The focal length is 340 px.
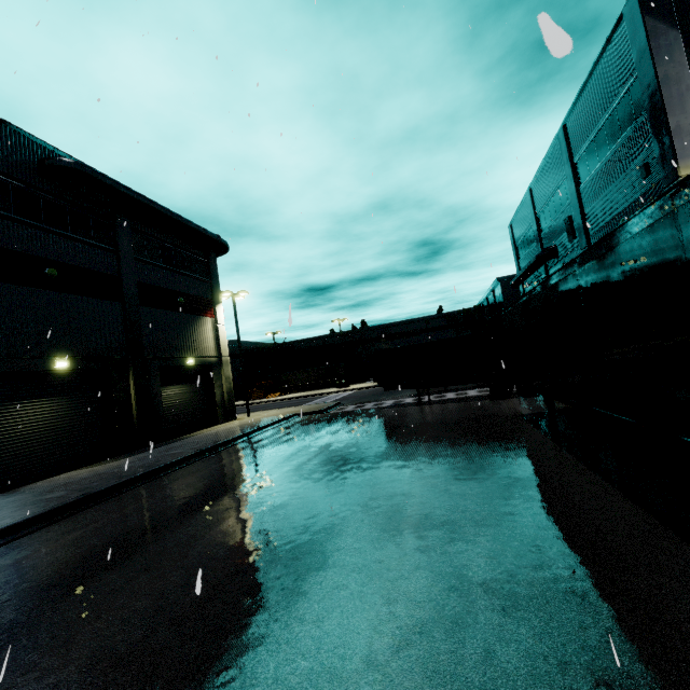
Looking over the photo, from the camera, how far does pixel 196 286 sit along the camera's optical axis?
82.0 ft

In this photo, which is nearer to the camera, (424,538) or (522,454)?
(424,538)

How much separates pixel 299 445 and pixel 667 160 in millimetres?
17609

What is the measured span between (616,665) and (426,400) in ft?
65.0

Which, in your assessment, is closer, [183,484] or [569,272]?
[569,272]

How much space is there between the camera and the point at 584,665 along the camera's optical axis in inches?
112

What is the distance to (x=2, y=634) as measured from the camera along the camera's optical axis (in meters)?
4.49

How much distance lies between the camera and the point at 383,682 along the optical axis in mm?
2979

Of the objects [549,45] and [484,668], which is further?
[484,668]

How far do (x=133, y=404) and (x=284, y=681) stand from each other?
18469 millimetres

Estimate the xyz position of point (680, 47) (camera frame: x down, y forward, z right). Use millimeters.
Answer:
(-10688, 12414, 12084)

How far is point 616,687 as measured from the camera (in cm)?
264

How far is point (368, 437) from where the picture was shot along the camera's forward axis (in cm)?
1354

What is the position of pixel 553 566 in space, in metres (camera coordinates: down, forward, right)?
(2.67, 4.16, 2.51)

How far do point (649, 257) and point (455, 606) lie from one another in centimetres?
460

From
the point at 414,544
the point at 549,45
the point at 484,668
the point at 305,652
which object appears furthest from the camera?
the point at 414,544

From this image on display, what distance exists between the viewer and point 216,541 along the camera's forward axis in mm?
6270

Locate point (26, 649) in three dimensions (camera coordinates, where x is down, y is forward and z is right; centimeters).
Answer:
(364, 412, -381)

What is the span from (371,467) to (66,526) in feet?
25.1

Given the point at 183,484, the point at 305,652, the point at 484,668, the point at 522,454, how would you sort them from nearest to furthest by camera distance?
the point at 484,668
the point at 305,652
the point at 522,454
the point at 183,484

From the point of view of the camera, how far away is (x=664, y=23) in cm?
1257

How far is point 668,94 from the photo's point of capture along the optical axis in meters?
12.5

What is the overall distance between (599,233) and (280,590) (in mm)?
22561
